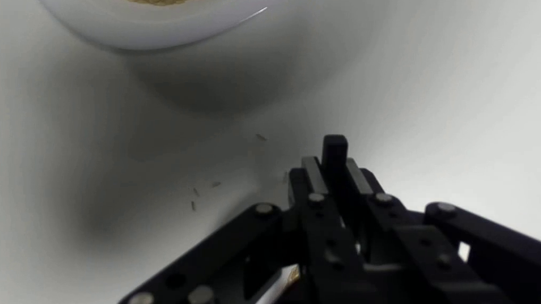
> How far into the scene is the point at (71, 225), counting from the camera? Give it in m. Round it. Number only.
0.26
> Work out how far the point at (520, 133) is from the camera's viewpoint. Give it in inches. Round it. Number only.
11
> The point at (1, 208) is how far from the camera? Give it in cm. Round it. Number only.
25
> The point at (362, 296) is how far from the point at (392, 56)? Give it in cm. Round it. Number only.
23
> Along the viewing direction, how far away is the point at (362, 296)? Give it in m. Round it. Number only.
0.08
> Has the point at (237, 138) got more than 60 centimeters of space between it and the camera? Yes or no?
No.
